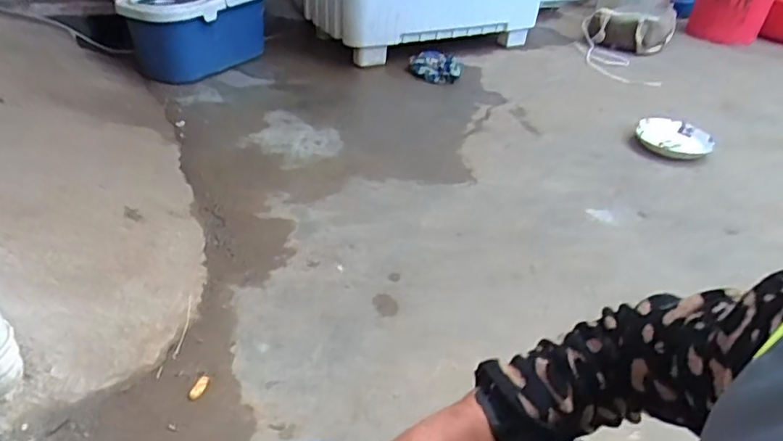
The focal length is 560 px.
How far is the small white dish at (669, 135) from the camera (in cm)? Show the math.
Endpoints: (634, 131), (714, 146)
Actual size ≈ 20.6 cm
Size in the image = √((714 − 634)² + (146 − 131)²) = 81 px
Distance from the camera = focal length × actual size ÷ size in the image = 560 × 20.6 ÷ 81 = 142.4 cm
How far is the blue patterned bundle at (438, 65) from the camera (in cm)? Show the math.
Endpoints: (409, 60), (461, 74)
Actual size ≈ 16.3 cm
Size in the image = √((461 − 409)² + (74 − 60)²) = 54 px
Distance from the camera = focal length × actual size ÷ size in the image = 560 × 16.3 ÷ 54 = 169.0 cm
